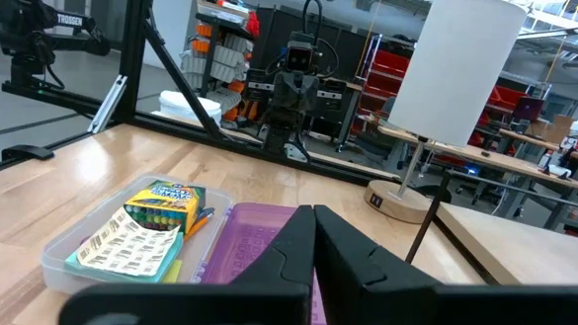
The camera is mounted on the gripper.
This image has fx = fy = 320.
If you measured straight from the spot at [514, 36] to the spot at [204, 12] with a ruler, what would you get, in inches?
91.6 in.
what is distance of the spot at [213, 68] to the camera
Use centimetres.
256.6 cm.
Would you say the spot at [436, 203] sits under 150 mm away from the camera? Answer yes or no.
No.
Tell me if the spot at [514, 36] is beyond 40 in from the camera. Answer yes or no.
No.
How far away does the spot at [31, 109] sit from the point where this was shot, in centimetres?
287.5 cm.
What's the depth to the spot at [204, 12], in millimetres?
2402 mm.
